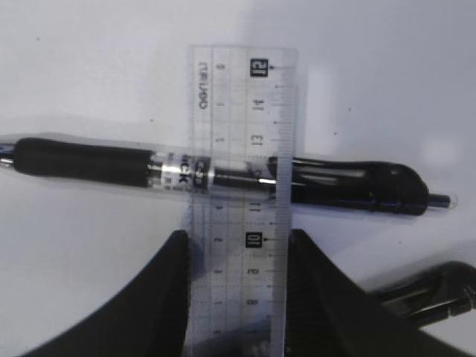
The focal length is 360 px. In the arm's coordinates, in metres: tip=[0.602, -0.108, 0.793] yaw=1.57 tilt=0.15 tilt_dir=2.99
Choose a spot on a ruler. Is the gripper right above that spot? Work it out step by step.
Ruler: pixel (242, 85)
Where the gripper would land: (235, 241)
Gap right in the image ≈ 0.002 m
Gap up in the image ≈ 0.051 m
Image right, in the arm's axes = (cos(yaw), sin(yaw)) = (cos(1.57), sin(1.57)) = (0.001, 1.000)
Image up, in the arm's axes = (-sin(yaw), cos(yaw)) = (-1.000, 0.001)
Move = gap right · image right + gap up · image up = 0.002 · (0.001, 1.000) + 0.051 · (-1.000, 0.001) = (-0.051, 0.002) m
Goal = tip + move = (0.602, -0.108) + (-0.051, 0.002) = (0.551, -0.106) m
Length of the move = √((-0.051)² + 0.002²) = 0.051 m
Lined up (within 0.02 m)? 0.051 ≥ 0.02, so no
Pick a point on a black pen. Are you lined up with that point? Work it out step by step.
Black pen: pixel (389, 187)
Where the gripper would land: (235, 241)
Gap right in the image ≈ 0.046 m
Gap up in the image ≈ 0.021 m
Image right, in the arm's axes = (cos(yaw), sin(yaw)) = (cos(1.57), sin(1.57)) = (0.001, 1.000)
Image up, in the arm's axes = (-sin(yaw), cos(yaw)) = (-1.000, 0.001)
Move = gap right · image right + gap up · image up = 0.046 · (0.001, 1.000) + 0.021 · (-1.000, 0.001) = (-0.021, 0.046) m
Goal = tip + move = (0.602, -0.108) + (-0.021, 0.046) = (0.581, -0.062) m
Length of the move = √((-0.021)² + 0.046²) = 0.051 m
Lined up (within 0.02 m)? 0.051 ≥ 0.02, so no
